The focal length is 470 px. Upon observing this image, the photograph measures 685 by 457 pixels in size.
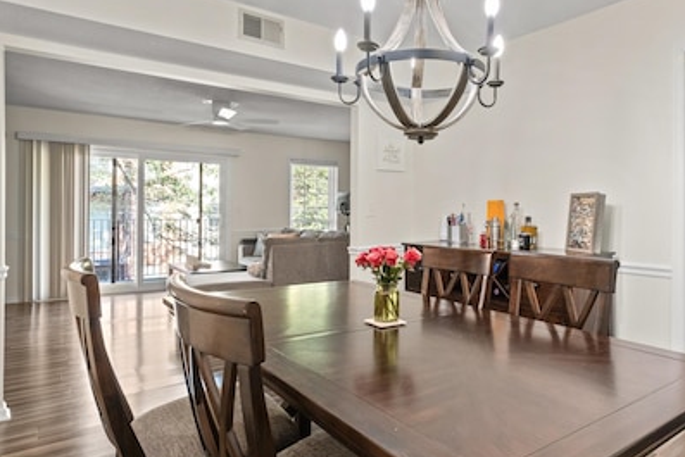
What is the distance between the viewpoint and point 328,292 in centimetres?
247

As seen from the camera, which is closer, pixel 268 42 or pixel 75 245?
pixel 268 42

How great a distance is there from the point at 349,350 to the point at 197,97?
468 cm

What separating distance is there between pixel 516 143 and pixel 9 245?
20.1 feet

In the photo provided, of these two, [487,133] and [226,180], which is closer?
[487,133]

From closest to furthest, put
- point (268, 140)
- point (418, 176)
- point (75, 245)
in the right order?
point (418, 176) < point (75, 245) < point (268, 140)

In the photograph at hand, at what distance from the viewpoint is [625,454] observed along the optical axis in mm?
832

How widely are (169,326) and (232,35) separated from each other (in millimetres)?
3041

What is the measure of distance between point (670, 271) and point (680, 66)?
1166mm

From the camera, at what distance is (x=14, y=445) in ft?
8.68

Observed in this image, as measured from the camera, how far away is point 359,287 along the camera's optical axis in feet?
8.64

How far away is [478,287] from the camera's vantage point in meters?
2.21

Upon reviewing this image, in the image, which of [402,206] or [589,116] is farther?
[402,206]

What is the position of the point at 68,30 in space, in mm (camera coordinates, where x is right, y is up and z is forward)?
(-1513, 1127, 2874)

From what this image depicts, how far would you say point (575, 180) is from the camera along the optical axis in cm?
300

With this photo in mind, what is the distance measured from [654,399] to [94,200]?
23.5ft

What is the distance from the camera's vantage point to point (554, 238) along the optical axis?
3.16 metres

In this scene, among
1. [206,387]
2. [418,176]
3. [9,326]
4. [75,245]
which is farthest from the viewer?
[75,245]

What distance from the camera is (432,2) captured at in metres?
1.67

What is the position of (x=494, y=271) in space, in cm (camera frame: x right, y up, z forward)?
(105, -29, 312)

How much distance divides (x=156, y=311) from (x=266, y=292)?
3.73m

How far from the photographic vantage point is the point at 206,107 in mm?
6011

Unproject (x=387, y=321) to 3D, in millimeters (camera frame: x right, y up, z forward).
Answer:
(181, -347, 1778)
